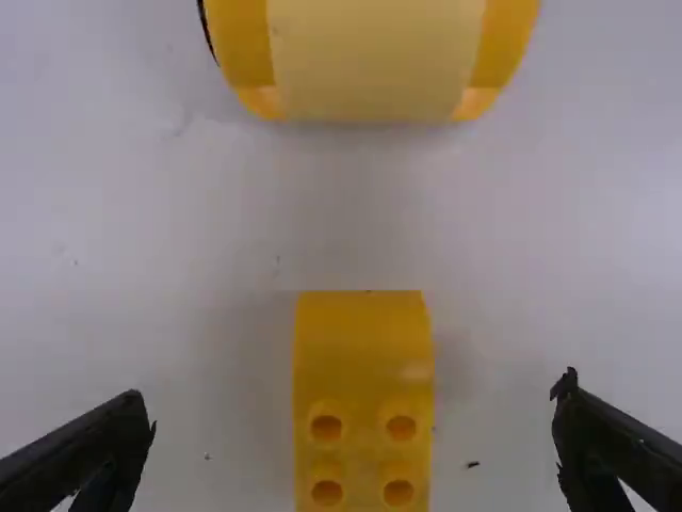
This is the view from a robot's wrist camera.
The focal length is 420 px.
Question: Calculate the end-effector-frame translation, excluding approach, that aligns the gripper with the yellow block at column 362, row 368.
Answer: Go 0.1 inches right and 0.7 inches up.

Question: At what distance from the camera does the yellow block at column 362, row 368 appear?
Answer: 3.3 inches or so.

